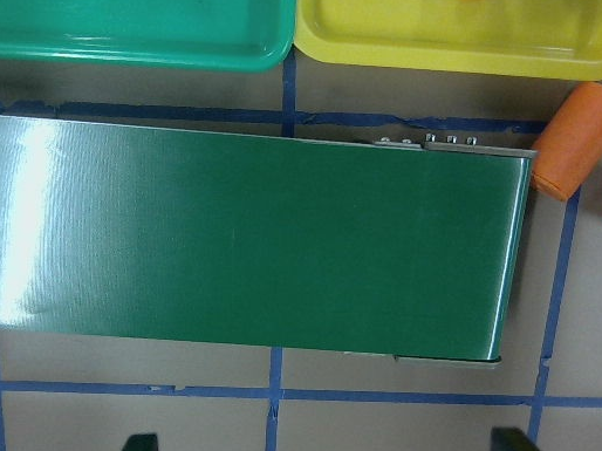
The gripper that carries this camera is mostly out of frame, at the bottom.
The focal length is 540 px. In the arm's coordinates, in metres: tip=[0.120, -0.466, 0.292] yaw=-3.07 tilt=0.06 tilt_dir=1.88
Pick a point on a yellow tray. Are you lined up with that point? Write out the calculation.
Yellow tray: pixel (366, 15)
Going straight down, the gripper lands at: (293, 273)
Error right in the picture ≈ 0.060 m
Error up in the picture ≈ 0.184 m
Picture right, in the arm's axes = (cos(yaw), sin(yaw)) = (cos(-3.07), sin(-3.07)) = (-0.997, -0.072)
Picture up, in the arm's axes = (-sin(yaw), cos(yaw)) = (0.072, -0.997)
Move = error right × picture right + error up × picture up = 0.060 × (-0.997, -0.072) + 0.184 × (0.072, -0.997) = (-0.047, -0.188) m
New position = tip + move = (0.120, -0.466) + (-0.047, -0.188) = (0.073, -0.654) m
Length of the move = √((-0.047)² + (-0.188)²) = 0.194 m
Lined up (within 0.02 m)? 0.194 ≥ 0.02, so no
